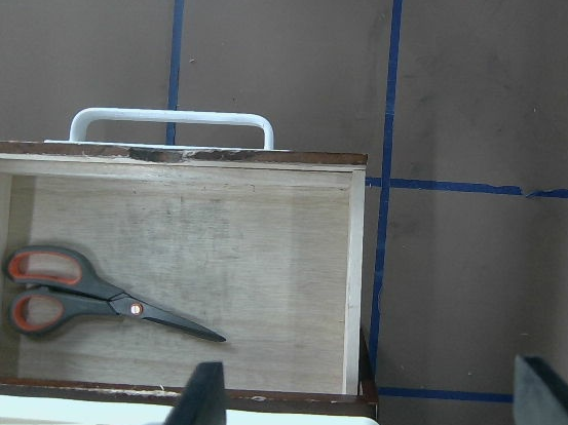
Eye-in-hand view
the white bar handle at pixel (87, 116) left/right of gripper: Left.
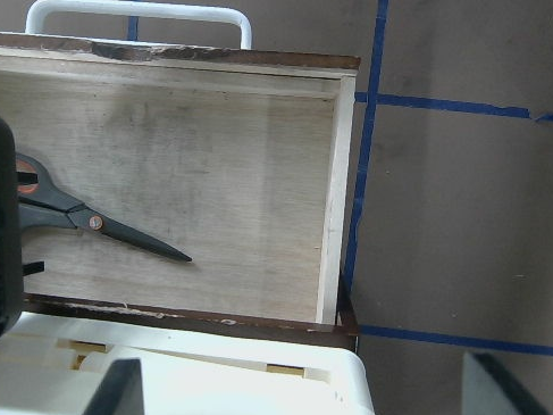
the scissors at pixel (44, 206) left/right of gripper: Left.
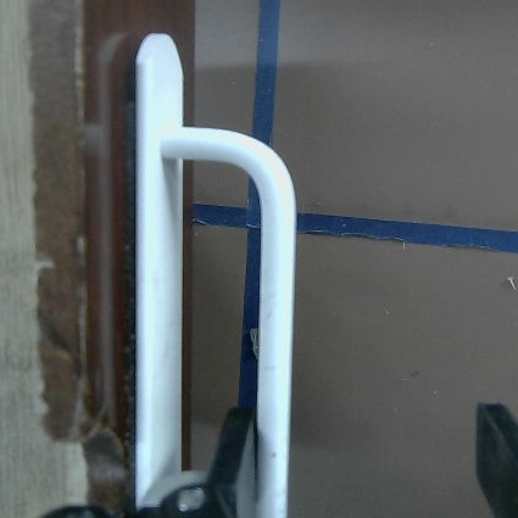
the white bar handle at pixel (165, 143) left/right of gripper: Left.
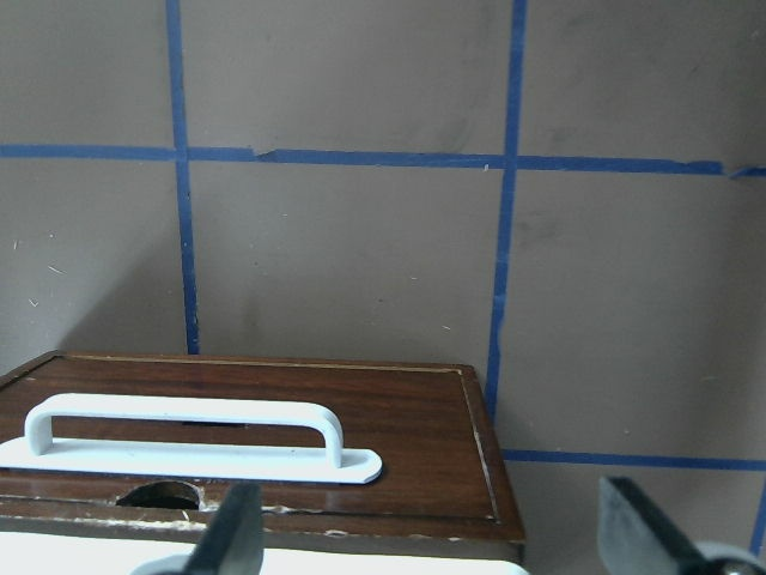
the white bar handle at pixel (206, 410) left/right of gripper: Left.
